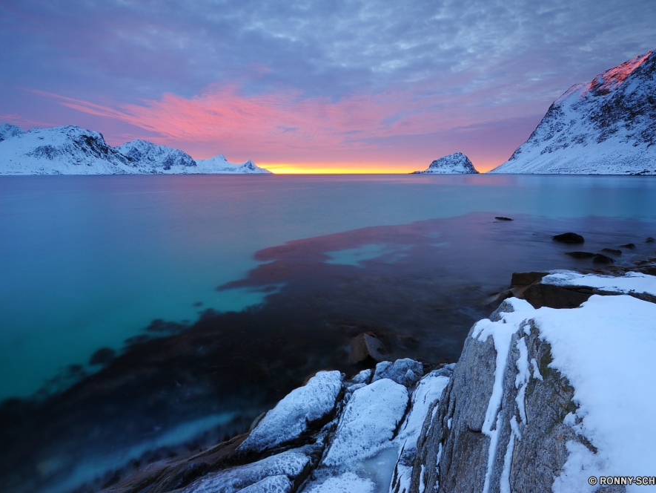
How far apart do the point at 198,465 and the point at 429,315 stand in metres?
7.92

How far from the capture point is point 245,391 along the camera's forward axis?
23.9ft

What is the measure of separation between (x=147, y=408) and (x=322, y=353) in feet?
14.0

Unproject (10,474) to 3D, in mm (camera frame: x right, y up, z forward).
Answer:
(-5582, -4032, 5449)

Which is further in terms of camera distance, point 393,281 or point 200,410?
point 393,281

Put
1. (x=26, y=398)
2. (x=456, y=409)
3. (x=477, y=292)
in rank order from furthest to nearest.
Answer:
1. (x=477, y=292)
2. (x=26, y=398)
3. (x=456, y=409)

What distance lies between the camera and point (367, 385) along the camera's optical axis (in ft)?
19.0

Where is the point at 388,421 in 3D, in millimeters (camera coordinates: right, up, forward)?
(1013, -2917, 5040)

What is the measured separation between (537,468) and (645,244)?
2406 cm

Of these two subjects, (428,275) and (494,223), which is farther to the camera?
(494,223)

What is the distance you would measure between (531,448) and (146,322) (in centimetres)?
1125

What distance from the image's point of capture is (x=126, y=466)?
5590mm

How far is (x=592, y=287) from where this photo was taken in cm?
768

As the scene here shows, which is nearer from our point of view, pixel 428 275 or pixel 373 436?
pixel 373 436

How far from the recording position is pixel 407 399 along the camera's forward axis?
5.51 m

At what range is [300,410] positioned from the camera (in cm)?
550

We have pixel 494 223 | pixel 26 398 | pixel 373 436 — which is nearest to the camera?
pixel 373 436

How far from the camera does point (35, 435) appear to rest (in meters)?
6.20

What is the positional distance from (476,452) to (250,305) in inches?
372

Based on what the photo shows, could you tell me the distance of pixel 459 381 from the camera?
4190 mm

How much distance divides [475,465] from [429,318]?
730 cm

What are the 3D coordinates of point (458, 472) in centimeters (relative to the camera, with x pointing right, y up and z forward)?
(140, -242, 323)

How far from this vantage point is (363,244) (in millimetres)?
20448
